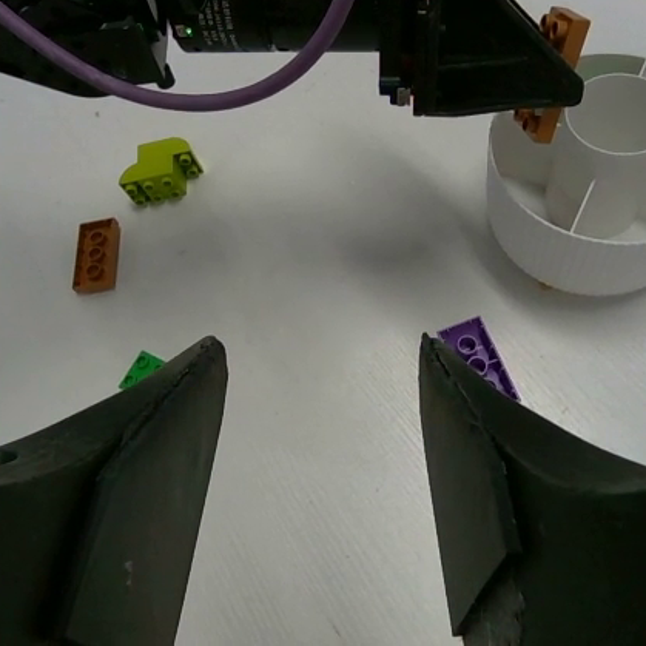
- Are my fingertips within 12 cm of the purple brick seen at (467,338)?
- No.
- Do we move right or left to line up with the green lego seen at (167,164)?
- Left, I think.
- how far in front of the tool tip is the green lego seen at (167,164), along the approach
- About 12.4 in, forward only.
